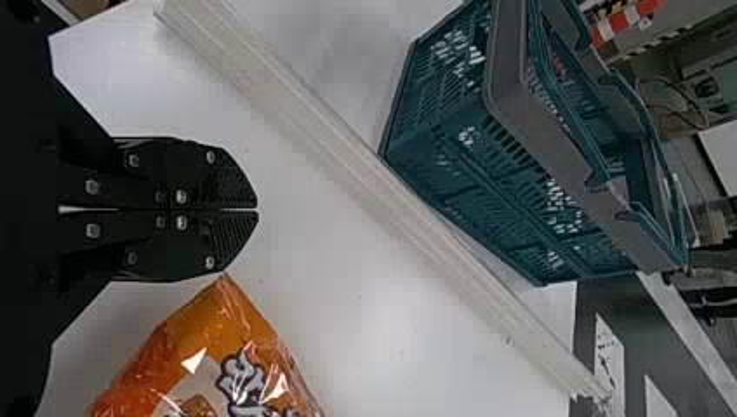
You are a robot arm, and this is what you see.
* **line length the surface at (379, 386) to the surface at (710, 398):** 4.73 metres
* **the surface at (284, 291) camera depth:** 0.26 metres
* **the surface at (710, 398) observed depth:** 3.47 metres
* **the surface at (654, 370)-to-surface at (715, 136) depth gap:** 4.51 metres
* **the surface at (379, 386) depth (from camera):** 0.29 metres
* **depth at the surface at (715, 391):** 3.62 metres
* **depth at the surface at (428, 23):** 0.51 metres
